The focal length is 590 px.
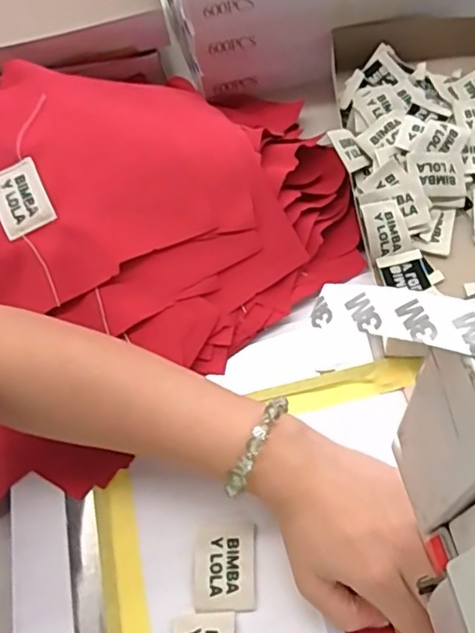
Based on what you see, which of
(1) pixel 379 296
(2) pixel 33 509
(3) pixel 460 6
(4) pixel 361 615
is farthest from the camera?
(3) pixel 460 6

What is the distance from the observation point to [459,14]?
0.54m

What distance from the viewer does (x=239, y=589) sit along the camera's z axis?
0.35 m

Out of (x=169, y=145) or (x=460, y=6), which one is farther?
(x=460, y=6)

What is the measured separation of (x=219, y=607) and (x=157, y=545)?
54 mm

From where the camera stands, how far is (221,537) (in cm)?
36.5

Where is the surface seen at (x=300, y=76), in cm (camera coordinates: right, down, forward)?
(6.3, -22.8, 56.8)

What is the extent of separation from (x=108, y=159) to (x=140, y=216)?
1.90 inches

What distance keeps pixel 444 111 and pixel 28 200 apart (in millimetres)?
329

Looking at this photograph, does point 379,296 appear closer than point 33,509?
Yes

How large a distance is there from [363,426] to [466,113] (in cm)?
28.0

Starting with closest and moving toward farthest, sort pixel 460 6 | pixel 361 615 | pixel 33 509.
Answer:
pixel 361 615 → pixel 33 509 → pixel 460 6

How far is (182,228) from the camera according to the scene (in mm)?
420

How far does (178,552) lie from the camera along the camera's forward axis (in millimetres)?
366

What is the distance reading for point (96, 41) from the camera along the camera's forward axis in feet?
1.78

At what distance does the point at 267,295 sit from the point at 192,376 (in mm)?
101

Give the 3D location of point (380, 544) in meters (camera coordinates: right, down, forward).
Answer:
(0.075, 0.120, 0.300)

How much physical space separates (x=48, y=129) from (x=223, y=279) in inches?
6.23

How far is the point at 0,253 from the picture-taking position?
1.398 ft

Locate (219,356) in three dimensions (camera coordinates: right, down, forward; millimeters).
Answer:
(-11, 28, 422)

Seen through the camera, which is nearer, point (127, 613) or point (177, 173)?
point (127, 613)

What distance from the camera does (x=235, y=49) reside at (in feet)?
1.74

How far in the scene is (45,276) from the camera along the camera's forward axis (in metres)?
0.41
